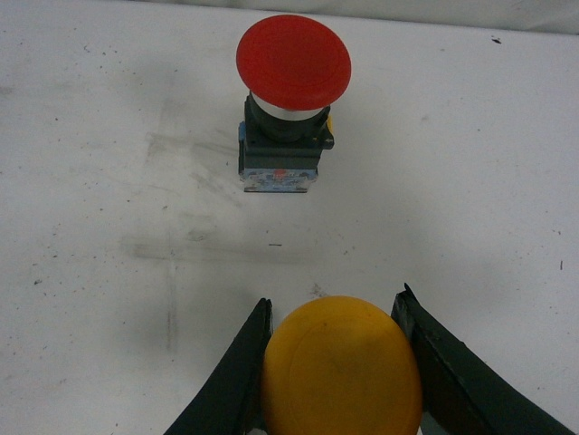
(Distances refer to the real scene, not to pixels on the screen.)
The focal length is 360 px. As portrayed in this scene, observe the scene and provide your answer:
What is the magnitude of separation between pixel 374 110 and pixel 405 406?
171 mm

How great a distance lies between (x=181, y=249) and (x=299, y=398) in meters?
0.108

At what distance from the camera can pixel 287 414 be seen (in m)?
0.073

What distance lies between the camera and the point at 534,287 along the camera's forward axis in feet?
0.600

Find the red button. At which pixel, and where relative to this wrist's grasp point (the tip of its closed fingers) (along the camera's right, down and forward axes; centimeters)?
(291, 86), offset (-0.7, -6.5, 1.4)

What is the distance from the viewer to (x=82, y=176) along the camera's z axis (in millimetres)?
172

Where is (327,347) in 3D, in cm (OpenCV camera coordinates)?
(0.8, 2.7, 7.8)

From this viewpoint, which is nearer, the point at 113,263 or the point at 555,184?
the point at 113,263

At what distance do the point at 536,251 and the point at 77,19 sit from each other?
0.286 metres

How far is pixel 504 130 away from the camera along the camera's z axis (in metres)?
0.217

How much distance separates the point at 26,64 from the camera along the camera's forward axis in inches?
7.47

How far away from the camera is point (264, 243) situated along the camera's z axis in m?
0.172

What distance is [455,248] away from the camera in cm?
18.4

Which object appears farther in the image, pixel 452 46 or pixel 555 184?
pixel 452 46

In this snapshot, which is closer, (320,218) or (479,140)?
(320,218)

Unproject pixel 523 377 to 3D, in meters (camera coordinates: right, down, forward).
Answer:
(0.109, 0.072, 0.166)

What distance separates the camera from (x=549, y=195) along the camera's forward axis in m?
0.204

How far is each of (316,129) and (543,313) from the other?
14.8 centimetres

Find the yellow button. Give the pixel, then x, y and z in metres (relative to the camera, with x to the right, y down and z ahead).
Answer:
(341, 368), at (0.011, 0.031, 0.077)
